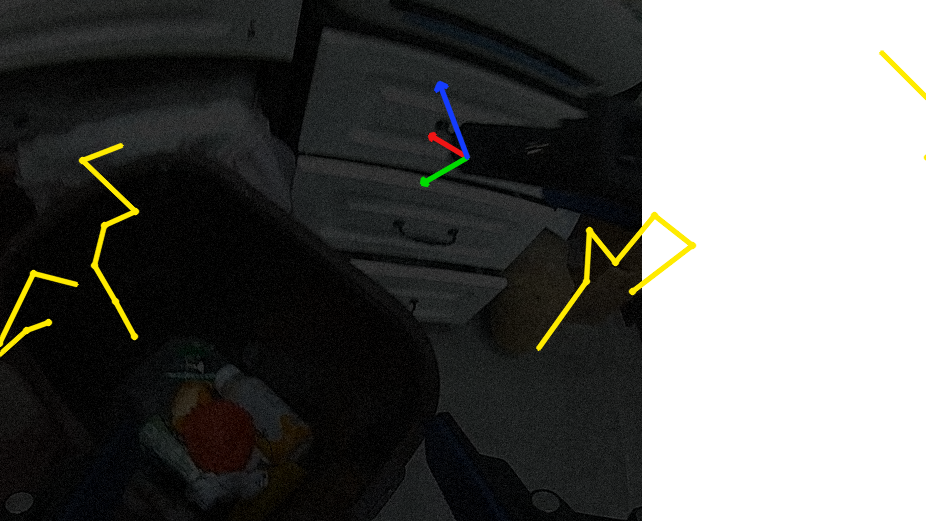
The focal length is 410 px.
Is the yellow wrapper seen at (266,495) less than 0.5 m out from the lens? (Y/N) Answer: Y
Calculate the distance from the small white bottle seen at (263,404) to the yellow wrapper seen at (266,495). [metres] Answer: 0.108
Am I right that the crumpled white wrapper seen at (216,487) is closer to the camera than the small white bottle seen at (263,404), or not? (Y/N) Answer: Y
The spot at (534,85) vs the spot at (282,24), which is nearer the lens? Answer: spot at (282,24)
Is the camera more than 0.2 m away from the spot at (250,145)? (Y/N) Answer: Y
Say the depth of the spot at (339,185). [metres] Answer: 0.544
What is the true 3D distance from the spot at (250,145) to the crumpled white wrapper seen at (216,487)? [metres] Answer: 0.389
